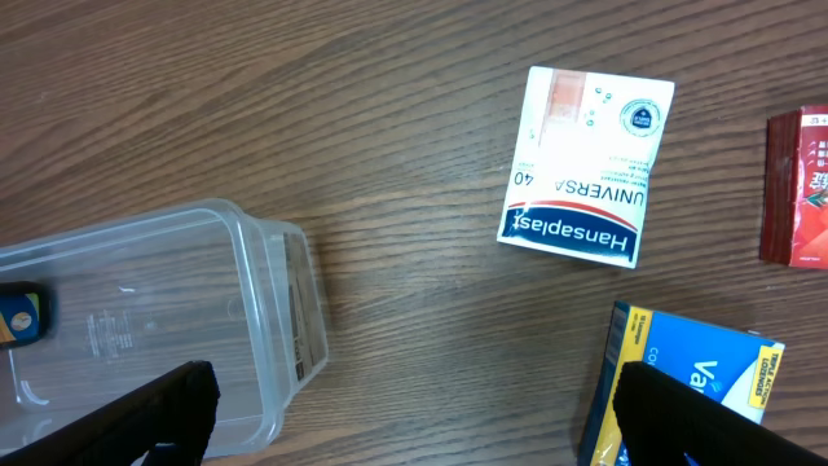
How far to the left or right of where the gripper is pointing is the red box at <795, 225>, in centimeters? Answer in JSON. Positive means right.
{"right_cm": 20.9}
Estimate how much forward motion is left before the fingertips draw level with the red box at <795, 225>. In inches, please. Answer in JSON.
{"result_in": 5.4}
